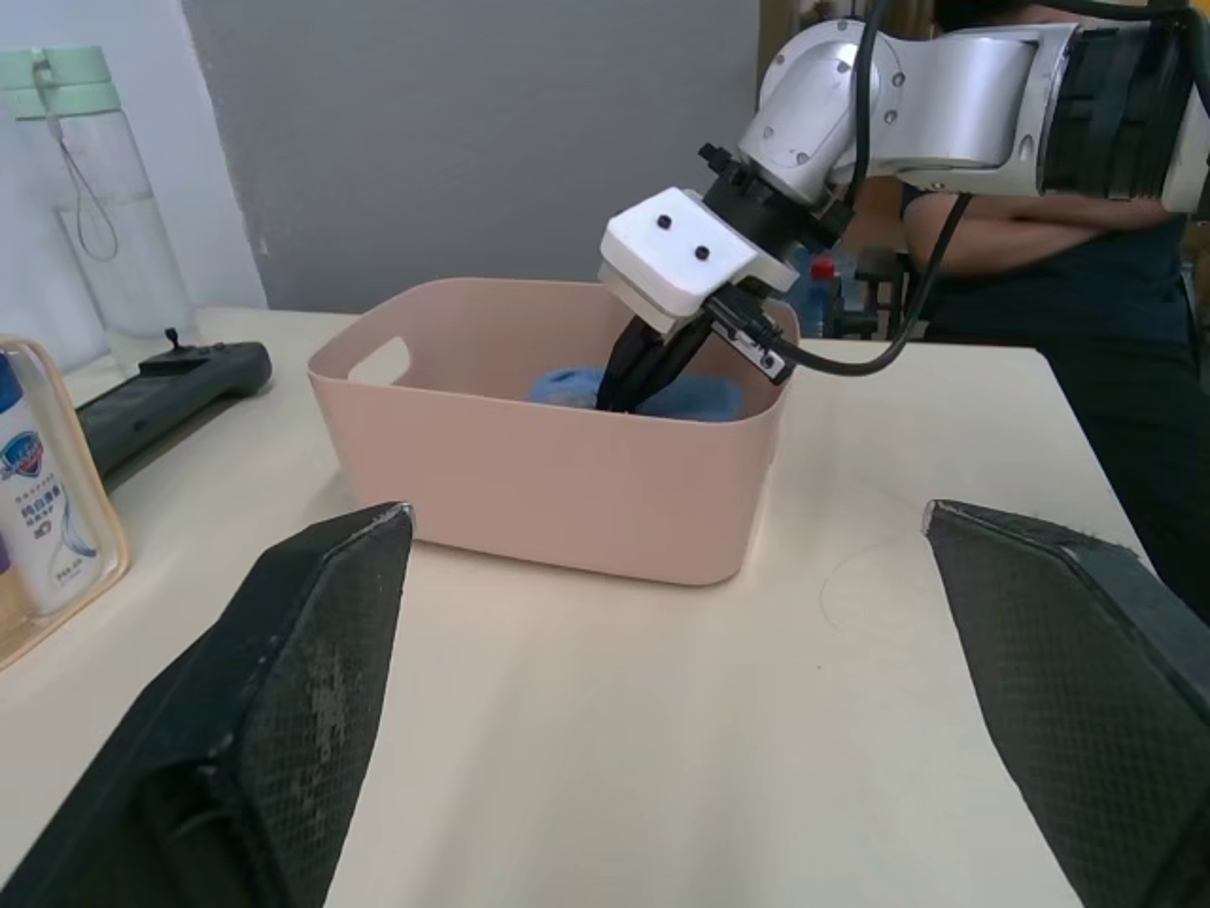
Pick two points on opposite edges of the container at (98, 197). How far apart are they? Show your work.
Real size: about 7.2 cm
Edge pixels: (55, 215), (147, 178)
Apparent size = sqrt((147 - 55)^2 + (215 - 178)^2) = 99 px
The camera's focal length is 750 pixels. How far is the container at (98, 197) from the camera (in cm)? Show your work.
Distance = focal length * real size / apparent size = 750 * 7.2 / 99 = 54.5 cm
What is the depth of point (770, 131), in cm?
30.4
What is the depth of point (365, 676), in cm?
8.1
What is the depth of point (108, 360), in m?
0.666
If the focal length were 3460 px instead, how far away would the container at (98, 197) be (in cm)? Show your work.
Distance = focal length * real size / apparent size = 3460 * 7.2 / 99 = 251.6 cm
